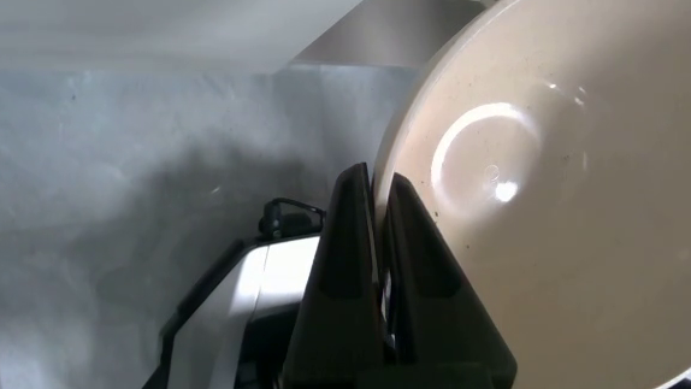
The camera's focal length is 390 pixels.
What's the z-distance of point column 83, row 336 from the camera? (Unit: mm) Format: JSON

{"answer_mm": 647}

In the actual world, point column 426, row 169 is how far from point column 81, row 277? (Unit: mm) Format: JSON

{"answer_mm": 677}

the depth at point column 426, row 169? (Unit: mm) Format: JSON

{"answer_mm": 157}

